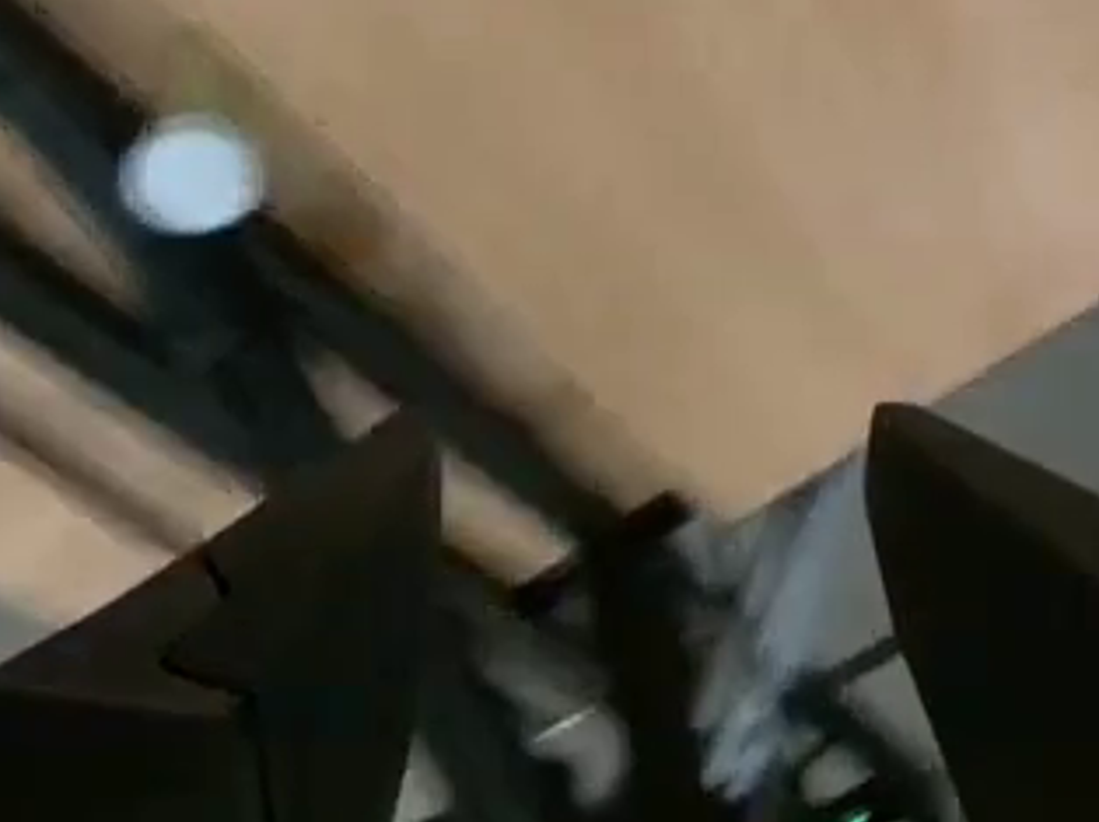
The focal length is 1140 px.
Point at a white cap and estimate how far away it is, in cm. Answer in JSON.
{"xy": [194, 176], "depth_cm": 25.3}
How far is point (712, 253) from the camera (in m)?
0.32
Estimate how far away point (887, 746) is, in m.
0.53
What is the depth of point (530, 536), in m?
0.42
